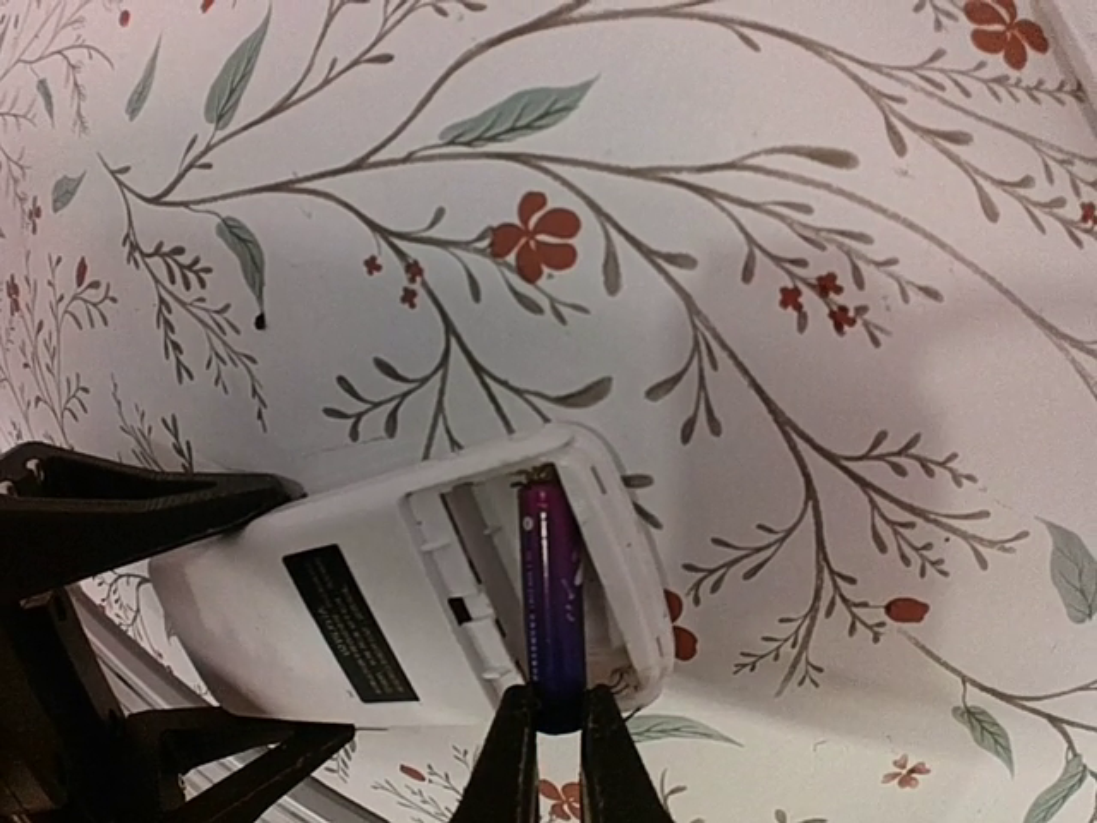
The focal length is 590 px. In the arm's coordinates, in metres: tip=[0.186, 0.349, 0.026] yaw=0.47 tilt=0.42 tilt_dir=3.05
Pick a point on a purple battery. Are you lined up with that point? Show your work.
Purple battery: pixel (554, 638)
Spot straight below the gripper: (559, 707)
Error right in the image ≈ 0.000 m
Error up in the image ≈ 0.015 m
Image right, in the arm's axes = (cos(yaw), sin(yaw)) = (cos(0.47), sin(0.47)) = (0.892, 0.453)
Image up, in the arm's axes = (-sin(yaw), cos(yaw)) = (-0.453, 0.892)
Move = error right · image right + error up · image up = 0.000 · (0.892, 0.453) + 0.015 · (-0.453, 0.892) = (-0.007, 0.013) m
Target = tip + move = (0.186, 0.349) + (-0.007, 0.013) = (0.179, 0.362) m
Length of the move = √((-0.007)² + 0.013²) = 0.015 m
Lined up (within 0.02 m)? 0.015 < 0.02, so yes
